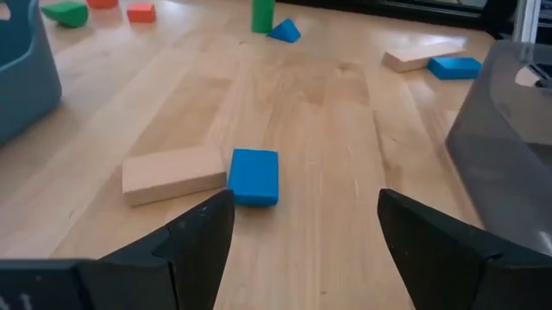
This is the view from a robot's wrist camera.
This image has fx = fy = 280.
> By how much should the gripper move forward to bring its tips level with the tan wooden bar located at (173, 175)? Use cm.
About 5.9cm.
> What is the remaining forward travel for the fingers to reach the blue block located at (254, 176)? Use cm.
Roughly 5.6cm.
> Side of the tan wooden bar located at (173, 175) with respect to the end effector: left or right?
The answer is left.
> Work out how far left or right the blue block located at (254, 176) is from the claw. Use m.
Approximately 0.024m to the left.
